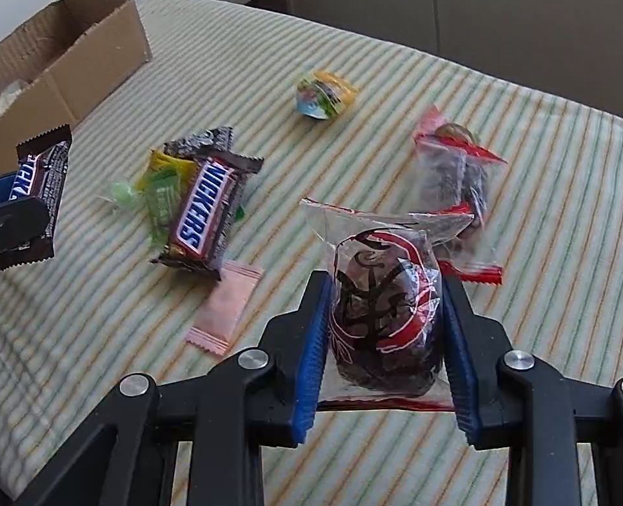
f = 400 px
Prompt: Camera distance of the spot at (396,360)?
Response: 9.3 cm

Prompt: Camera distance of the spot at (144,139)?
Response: 25.6 cm

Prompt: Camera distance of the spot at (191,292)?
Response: 19.6 cm

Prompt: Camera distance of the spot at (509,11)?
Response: 45.1 cm

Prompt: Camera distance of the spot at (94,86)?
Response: 26.8 cm

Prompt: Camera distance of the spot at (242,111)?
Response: 25.4 cm

